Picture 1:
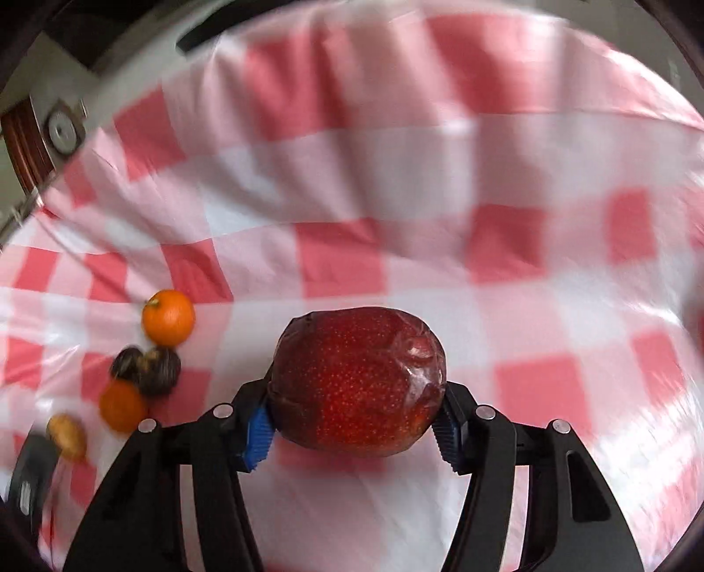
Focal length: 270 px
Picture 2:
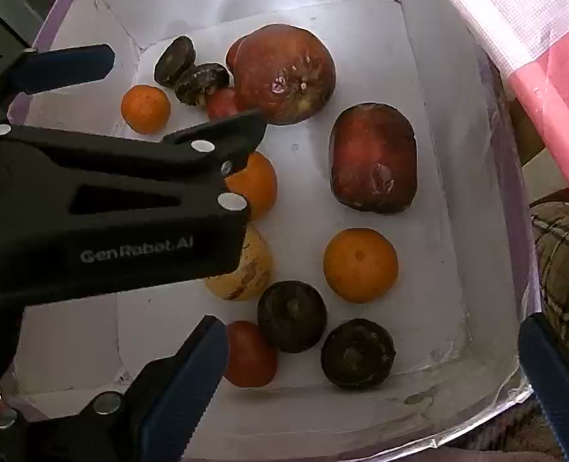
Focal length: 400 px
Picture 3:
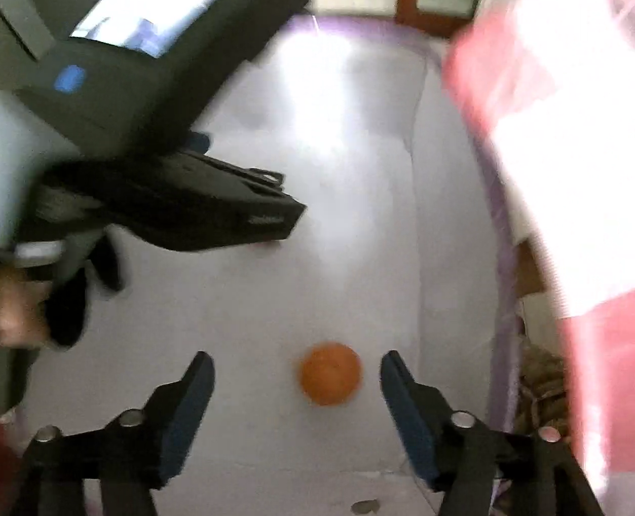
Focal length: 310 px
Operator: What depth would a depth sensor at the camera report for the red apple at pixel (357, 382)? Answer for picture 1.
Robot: I'd say 7.5 centimetres.
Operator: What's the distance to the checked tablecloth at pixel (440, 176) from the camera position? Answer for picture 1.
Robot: Roughly 13.3 centimetres.
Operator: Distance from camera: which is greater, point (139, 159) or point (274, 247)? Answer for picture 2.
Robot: Point (274, 247) is farther.
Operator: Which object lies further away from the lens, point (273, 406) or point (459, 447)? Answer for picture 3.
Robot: Farther: point (273, 406)
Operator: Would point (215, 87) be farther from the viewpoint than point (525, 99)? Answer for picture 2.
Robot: Yep.
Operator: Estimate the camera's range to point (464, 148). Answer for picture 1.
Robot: 12.0 centimetres from the camera.
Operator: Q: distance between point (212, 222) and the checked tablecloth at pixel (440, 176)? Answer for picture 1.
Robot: About 14.8 centimetres.
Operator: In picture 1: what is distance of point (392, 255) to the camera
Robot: 17.9 centimetres.
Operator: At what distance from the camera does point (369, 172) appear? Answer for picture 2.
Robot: Its depth is about 20.7 centimetres.
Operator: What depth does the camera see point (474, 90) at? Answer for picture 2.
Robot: The camera is 15.2 centimetres from point (474, 90).
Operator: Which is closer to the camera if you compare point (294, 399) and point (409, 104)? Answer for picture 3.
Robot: Should be point (294, 399).
